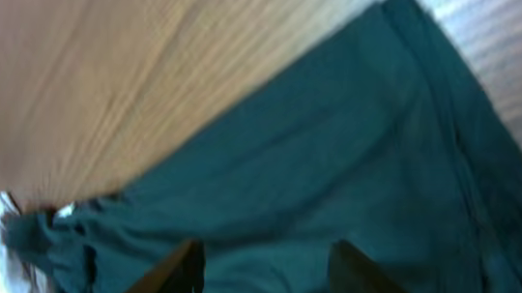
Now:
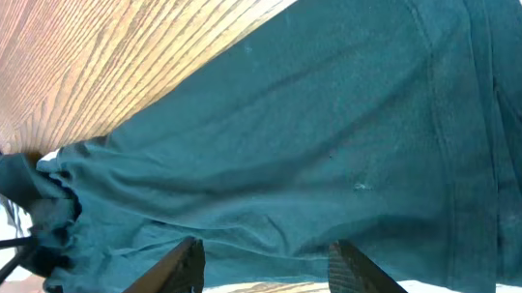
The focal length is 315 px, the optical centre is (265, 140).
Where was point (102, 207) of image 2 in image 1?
[114, 260]
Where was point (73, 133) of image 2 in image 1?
[87, 189]
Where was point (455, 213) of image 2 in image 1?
[441, 257]
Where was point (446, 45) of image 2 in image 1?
[412, 106]
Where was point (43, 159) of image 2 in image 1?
[60, 215]
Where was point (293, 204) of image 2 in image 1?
[292, 252]
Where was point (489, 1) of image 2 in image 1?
[442, 69]
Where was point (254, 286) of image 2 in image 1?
out of view
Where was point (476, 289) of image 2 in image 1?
out of view
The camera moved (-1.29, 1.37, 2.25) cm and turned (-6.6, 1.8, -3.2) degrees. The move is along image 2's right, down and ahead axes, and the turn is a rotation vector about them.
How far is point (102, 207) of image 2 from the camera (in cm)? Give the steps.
Same point in image 1: (114, 260)
Lens distortion: small
With the camera's turn undone = (114, 260) rotated by (6.6, -1.8, 3.2) degrees = (102, 213)
Shift in y = 213 - 207 = 6 px, too small to triangulate
Estimated depth ≈ 39.2 cm
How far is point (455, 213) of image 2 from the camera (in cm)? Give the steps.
Same point in image 1: (441, 257)
Lens distortion: small
With the camera's turn undone = (441, 257) rotated by (6.6, -1.8, 3.2) degrees = (417, 224)
Shift in x = 417 - 455 = -38 px
Pixels from centre = 417 - 265 = 152 px
Depth = (focal length * move right - pixels from centre * move ahead) / shift = (315 * (-1.29) - 152 * 2.25) / (-38) = (-406.35 - 342) / (-38) = -748.35 / (-38) = 19.7 cm
